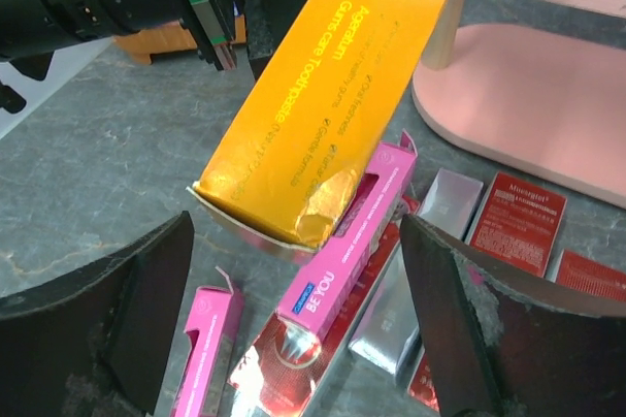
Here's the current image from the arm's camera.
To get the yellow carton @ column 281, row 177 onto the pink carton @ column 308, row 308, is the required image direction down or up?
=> Down.
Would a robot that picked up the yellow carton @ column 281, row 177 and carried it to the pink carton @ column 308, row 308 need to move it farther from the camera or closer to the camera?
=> Farther.
